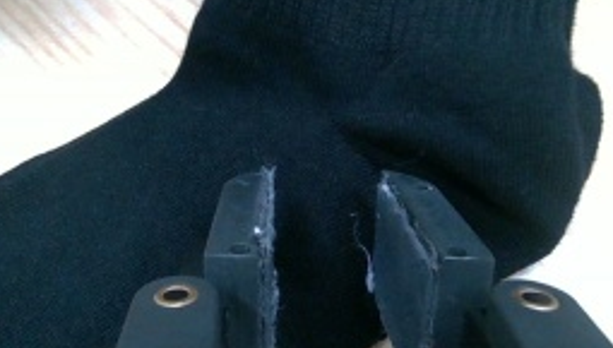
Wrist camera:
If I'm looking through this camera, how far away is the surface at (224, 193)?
89 millimeters.
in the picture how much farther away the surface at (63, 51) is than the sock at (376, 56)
22 millimeters.
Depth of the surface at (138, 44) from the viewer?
150 millimeters.
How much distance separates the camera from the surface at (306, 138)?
124 millimeters.
